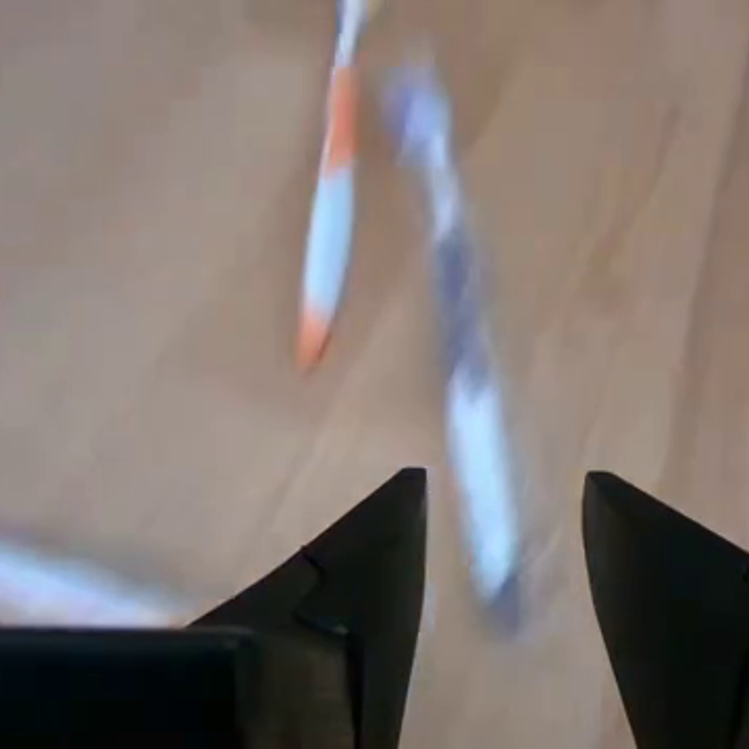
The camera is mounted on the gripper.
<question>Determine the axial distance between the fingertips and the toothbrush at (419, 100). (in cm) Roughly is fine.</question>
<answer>18 cm</answer>
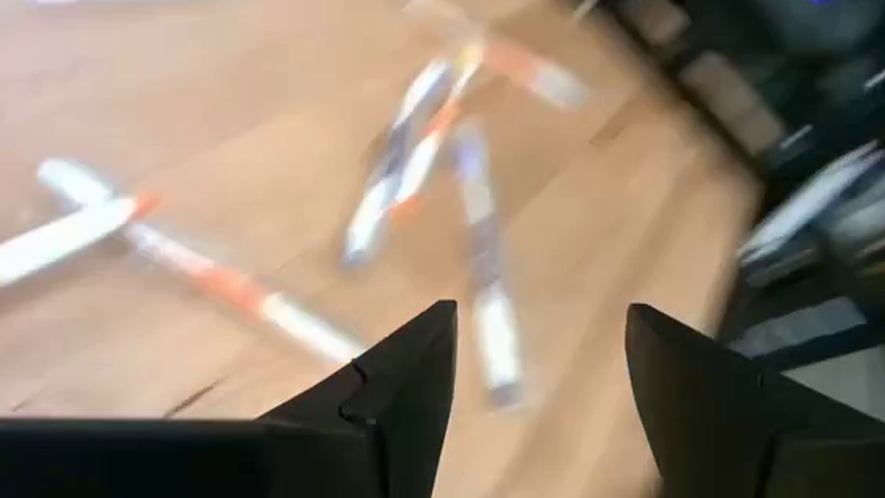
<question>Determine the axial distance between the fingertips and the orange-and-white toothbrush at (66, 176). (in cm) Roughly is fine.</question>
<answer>13 cm</answer>
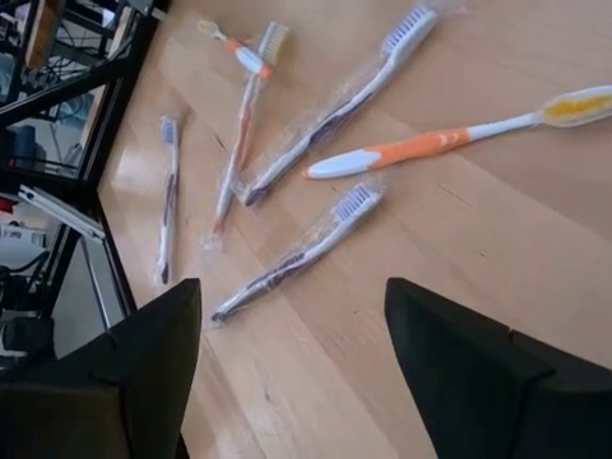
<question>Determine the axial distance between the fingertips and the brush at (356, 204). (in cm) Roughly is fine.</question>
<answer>14 cm</answer>
